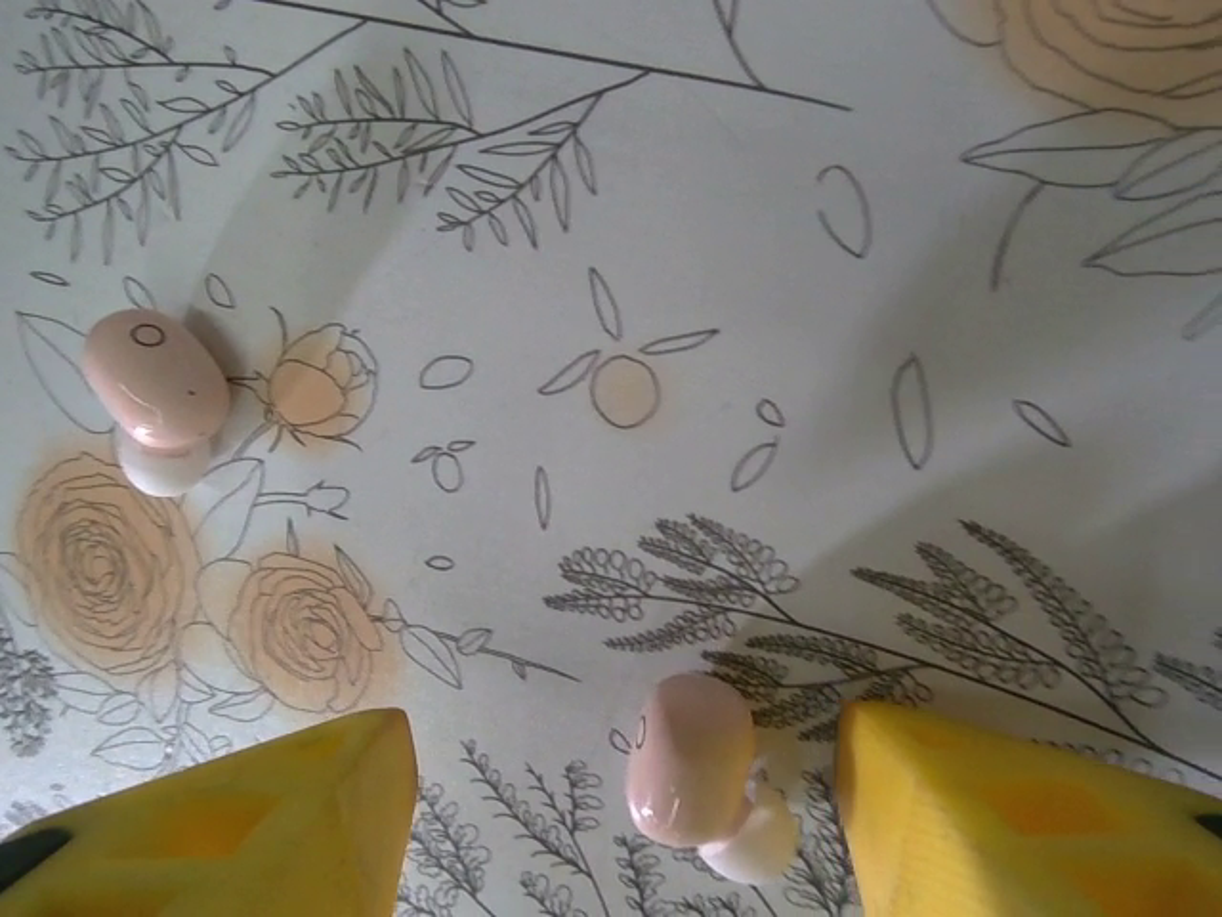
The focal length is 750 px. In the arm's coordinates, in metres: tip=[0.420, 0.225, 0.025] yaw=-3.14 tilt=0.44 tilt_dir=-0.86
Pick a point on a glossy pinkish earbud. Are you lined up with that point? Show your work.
Glossy pinkish earbud: at (694, 793)
Going straight down, the gripper lands at: (626, 742)
Gap right in the image ≈ 0.010 m
Gap up in the image ≈ -0.002 m
Image right, in the arm's axes = (cos(yaw), sin(yaw)) = (cos(-3.14), sin(-3.14)) = (-1.000, -0.002)
Image up, in the arm's axes = (-sin(yaw), cos(yaw)) = (0.002, -1.000)
Move = gap right × image right + gap up × image up = 0.010 × (-1.000, -0.002) + (-0.002) × (0.002, -1.000) = (-0.010, 0.002) m
New position = tip + move = (0.420, 0.225) + (-0.010, 0.002) = (0.410, 0.227) m
Length of the move = √((-0.010)² + 0.002²) = 0.010 m
Lined up (within 0.02 m)? 0.010 < 0.02, so yes
